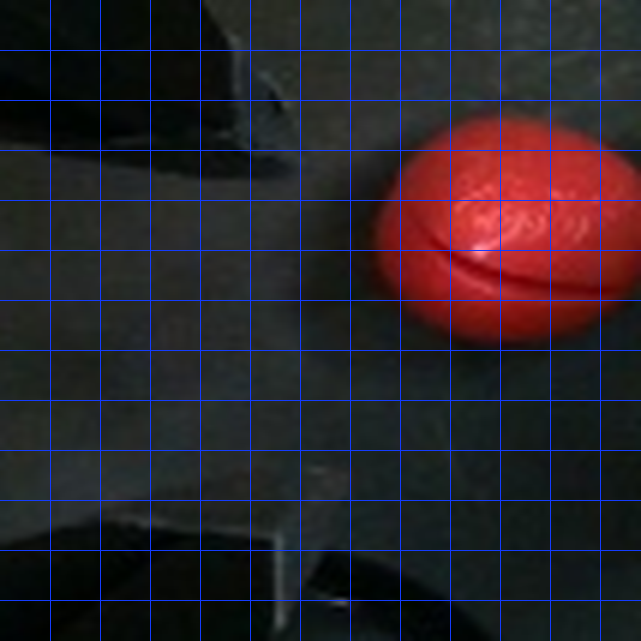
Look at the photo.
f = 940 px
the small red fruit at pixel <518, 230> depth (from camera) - 20 centimeters.
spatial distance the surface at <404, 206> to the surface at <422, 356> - 5 centimeters.
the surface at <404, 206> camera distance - 21 centimeters.
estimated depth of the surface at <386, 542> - 24 centimeters.
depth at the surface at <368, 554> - 24 centimeters.
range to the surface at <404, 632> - 23 centimeters.
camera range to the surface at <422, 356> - 24 centimeters.
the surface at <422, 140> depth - 24 centimeters.
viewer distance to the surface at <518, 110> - 24 centimeters.
